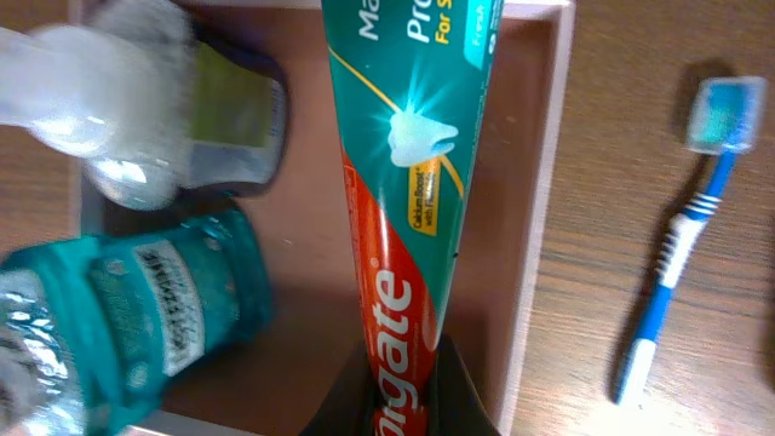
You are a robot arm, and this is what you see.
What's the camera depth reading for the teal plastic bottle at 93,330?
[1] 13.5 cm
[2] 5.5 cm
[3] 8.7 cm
1
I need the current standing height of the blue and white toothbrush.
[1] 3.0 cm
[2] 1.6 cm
2
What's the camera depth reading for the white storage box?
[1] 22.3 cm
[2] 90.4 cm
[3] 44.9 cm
1
